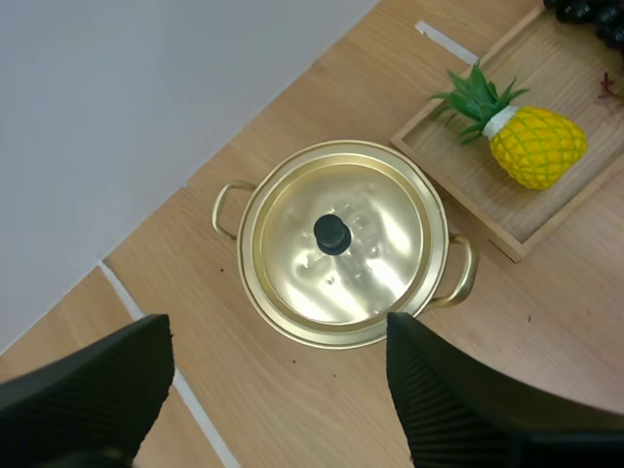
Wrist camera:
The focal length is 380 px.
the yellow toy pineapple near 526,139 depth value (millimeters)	296
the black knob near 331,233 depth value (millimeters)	275
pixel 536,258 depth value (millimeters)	330
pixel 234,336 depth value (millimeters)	379
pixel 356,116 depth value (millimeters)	410
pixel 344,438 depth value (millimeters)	330
